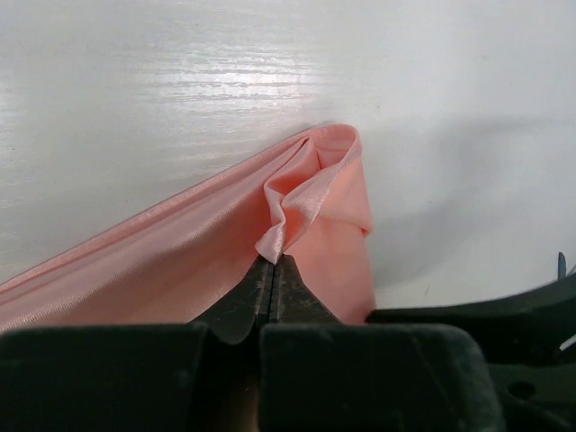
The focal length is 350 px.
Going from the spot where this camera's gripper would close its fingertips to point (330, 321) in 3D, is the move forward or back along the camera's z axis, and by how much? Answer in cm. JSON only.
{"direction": "back", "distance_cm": 7.2}

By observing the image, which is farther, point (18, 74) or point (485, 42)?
point (485, 42)

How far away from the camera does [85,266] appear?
5.10 inches

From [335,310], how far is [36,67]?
173 mm

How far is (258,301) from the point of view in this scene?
0.296 feet

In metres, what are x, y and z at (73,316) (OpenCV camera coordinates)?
(-0.081, 0.035, 0.129)

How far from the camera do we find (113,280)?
0.439 feet

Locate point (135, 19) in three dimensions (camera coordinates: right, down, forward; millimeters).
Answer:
(-53, -68, 118)

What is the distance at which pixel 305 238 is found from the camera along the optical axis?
178 mm

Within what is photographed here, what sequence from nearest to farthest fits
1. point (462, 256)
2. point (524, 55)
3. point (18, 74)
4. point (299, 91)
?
point (18, 74), point (299, 91), point (524, 55), point (462, 256)

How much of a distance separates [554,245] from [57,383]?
0.479 meters

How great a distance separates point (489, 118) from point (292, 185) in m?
0.172

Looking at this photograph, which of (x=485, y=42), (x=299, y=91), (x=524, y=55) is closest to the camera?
(x=299, y=91)

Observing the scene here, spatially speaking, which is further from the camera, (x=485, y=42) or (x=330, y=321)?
(x=485, y=42)

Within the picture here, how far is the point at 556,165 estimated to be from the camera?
1.075 feet

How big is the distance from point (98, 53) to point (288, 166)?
0.084 meters

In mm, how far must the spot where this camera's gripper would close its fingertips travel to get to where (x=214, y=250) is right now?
28

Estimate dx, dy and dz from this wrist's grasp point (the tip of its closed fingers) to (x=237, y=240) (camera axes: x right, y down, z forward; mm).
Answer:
(-18, -7, 10)

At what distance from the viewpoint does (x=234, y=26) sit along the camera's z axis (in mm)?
136

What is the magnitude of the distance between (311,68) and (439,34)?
90 millimetres

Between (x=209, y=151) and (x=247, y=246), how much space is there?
0.046m

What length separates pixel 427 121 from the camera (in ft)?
0.697

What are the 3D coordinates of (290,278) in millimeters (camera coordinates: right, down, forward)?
(0, 18, 109)

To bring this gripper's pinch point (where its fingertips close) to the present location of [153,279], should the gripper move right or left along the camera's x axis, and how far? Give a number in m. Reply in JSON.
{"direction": "left", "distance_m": 0.050}

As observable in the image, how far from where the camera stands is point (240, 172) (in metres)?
0.154

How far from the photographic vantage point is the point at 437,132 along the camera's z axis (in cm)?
22.2

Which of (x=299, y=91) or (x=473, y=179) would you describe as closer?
(x=299, y=91)
